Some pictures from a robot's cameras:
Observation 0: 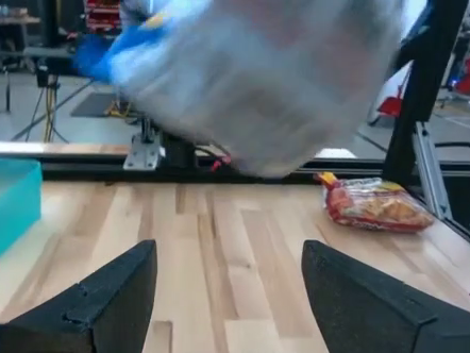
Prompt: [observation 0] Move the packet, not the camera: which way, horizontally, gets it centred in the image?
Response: Left

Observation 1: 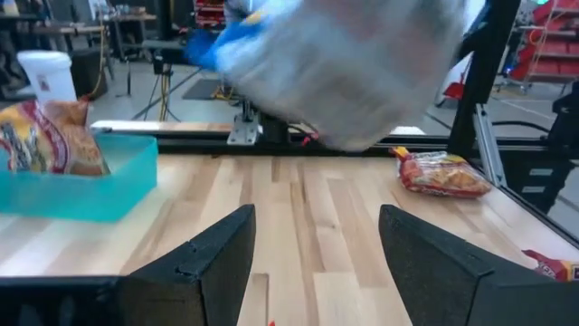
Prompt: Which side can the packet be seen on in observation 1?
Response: Right

